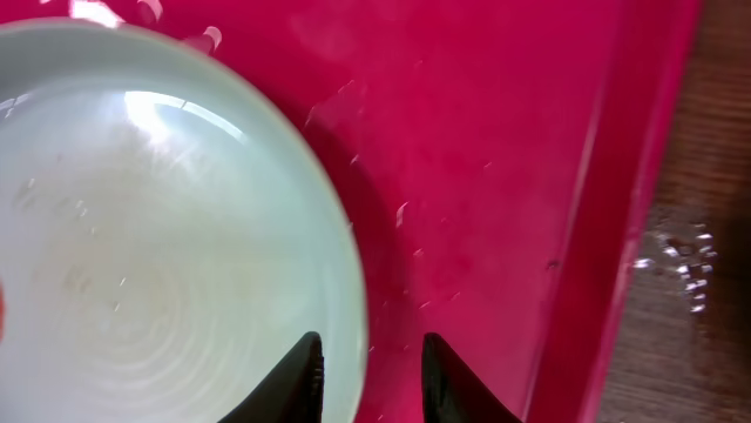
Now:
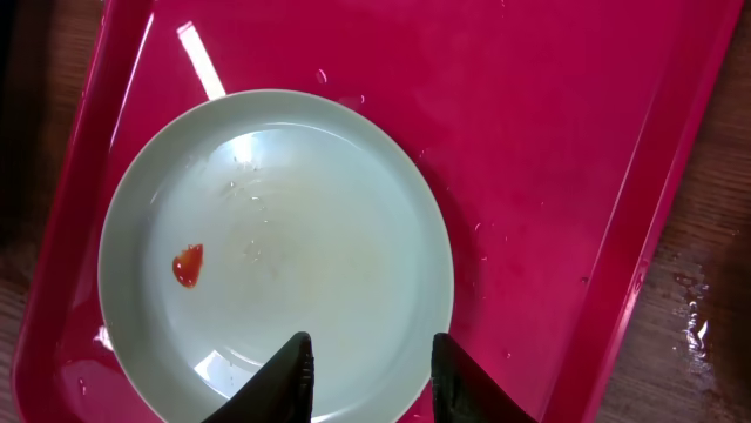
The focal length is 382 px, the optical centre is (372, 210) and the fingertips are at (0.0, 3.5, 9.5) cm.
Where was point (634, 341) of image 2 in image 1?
[621, 336]
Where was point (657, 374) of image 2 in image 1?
[654, 375]
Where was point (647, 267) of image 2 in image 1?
[637, 239]
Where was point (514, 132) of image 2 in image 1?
[438, 68]
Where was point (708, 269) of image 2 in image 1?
[709, 230]
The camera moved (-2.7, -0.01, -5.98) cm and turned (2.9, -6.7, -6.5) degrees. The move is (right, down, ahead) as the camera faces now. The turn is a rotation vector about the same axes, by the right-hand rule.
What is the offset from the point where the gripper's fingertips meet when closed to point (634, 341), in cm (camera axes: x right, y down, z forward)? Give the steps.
Same point in image 1: (621, 336)
Lens distortion: small
With the camera's turn undone = (621, 336) rotated by (-2.9, 6.7, 6.5) degrees = (677, 404)
Disparity in y = 404 - 341 = 63 px
Pixels from centre = 404 - 210 = 194 px
Depth = (focal length · move down - pixels from centre · move ahead) / disparity = (382 · (-0.01) - 194 · (-5.98)) / 63 = (-3.82 - (-1160.12)) / 63 = 1156.3 / 63 = 18.4 cm
Right of the camera ≈ 12.8 cm
Down from the camera ≈ 6.4 cm
Offset = (right, down, depth) - fingertips = (12.8, 6.4, 18.4) - (0.0, 3.5, 9.5) = (12.8, 2.9, 8.9) cm
Between the fingers? no
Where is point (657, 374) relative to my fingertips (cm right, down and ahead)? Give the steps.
Same point in image 1: (654, 375)
Lens distortion: small
With the camera's turn undone = (654, 375) rotated by (-2.9, 6.7, 6.5) degrees = (714, 455)
Disparity in y = 455 - 374 = 81 px
Pixels from centre = 455 - 210 = 245 px
Depth = (focal length · move down - pixels from centre · move ahead) / disparity = (382 · (-0.01) - 245 · (-5.98)) / 81 = (-3.82 - (-1465.1)) / 81 = 1461.28 / 81 = 18.0 cm
Right of the camera ≈ 13.6 cm
Down from the camera ≈ 7.9 cm
Offset = (right, down, depth) - fingertips = (13.6, 7.9, 18.0) - (0.0, 3.5, 9.5) = (13.6, 4.4, 8.5) cm
Between the fingers? no
